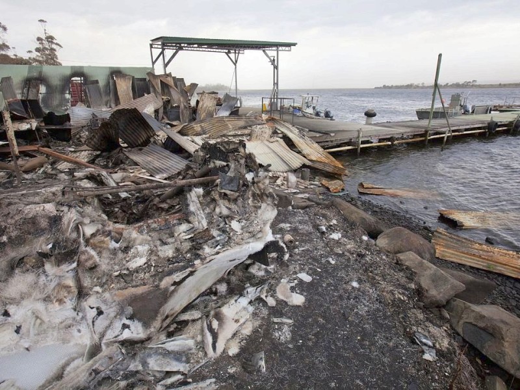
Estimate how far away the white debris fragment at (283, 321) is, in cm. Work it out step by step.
Edge pixels: (271, 319), (293, 322)
True span ≈ 27.5 cm
Span in the image = √((293 - 271)² + (322 - 319)²) = 22 px
Focal length ≈ 280 px
Distance from the camera = focal length × true span / span in the image = 280 × 27.5 / 22 = 350.0 cm
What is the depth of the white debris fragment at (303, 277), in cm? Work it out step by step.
Edge pixels: (298, 273), (311, 281)
True span ≈ 22.2 cm
Span in the image = √((311 - 298)² + (281 - 273)²) = 15 px
Distance from the camera = focal length × true span / span in the image = 280 × 22.2 / 15 = 414.4 cm
